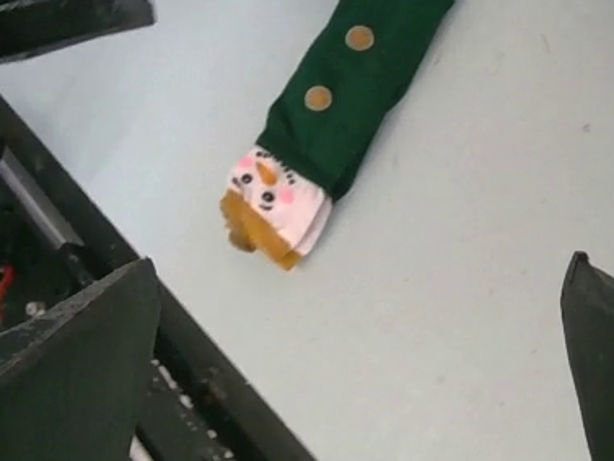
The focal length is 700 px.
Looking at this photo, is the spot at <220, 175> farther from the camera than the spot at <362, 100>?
yes
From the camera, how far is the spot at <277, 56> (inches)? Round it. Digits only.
20
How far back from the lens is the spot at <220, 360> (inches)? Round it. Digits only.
19
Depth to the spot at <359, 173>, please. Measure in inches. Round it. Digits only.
18
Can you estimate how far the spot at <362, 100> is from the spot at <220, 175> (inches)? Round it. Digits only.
5
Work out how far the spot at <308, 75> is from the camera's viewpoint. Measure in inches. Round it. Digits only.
18
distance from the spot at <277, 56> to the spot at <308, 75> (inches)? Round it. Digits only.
2
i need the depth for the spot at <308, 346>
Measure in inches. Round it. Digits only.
17
